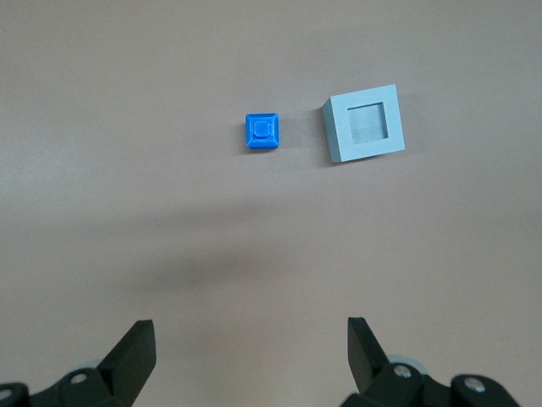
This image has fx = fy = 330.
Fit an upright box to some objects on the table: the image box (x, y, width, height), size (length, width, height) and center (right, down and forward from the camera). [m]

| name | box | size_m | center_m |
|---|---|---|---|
| small blue block | [322, 85, 83, 77] | [0.098, 0.089, 0.074] | [0.129, -0.112, 0.480] |

